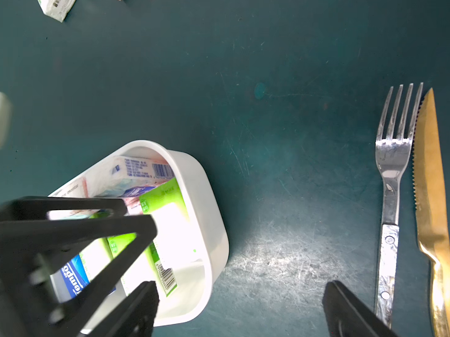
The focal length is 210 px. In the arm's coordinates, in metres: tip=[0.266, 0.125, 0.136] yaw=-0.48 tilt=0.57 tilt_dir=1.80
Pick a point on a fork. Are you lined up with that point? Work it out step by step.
Fork: pixel (390, 195)
Spot straight below the gripper: (286, 227)
Error right in the image ≈ 0.088 m
Error up in the image ≈ 0.035 m
Image right, in the arm's axes = (cos(yaw), sin(yaw)) = (cos(-0.48), sin(-0.48)) = (0.887, -0.462)
Image up, in the arm's axes = (-sin(yaw), cos(yaw)) = (0.462, 0.887)
Move = error right * image right + error up * image up = 0.088 * (0.887, -0.462) + 0.035 * (0.462, 0.887) = (0.094, -0.010) m
Target = tip + move = (0.266, 0.125) + (0.094, -0.010) = (0.360, 0.115) m
Distance to move = sqrt(0.094^2 + (-0.010)^2) = 0.095 m
Lined up (within 0.02 m)? 0.095 >= 0.02, so no
